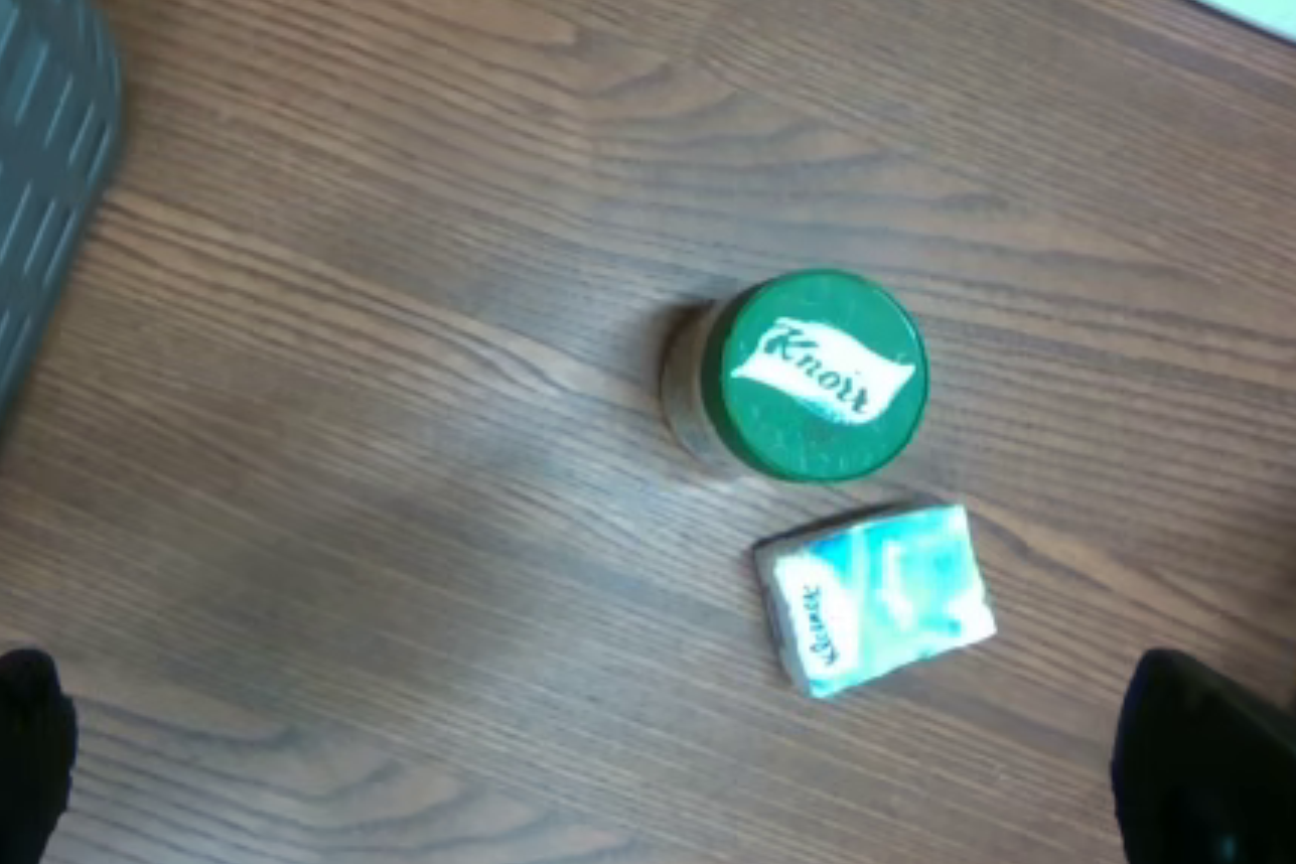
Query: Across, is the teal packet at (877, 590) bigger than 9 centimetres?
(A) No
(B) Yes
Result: A
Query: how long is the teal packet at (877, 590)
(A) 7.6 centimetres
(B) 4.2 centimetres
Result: A
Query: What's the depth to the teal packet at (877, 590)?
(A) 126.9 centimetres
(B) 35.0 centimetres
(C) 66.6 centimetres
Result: B
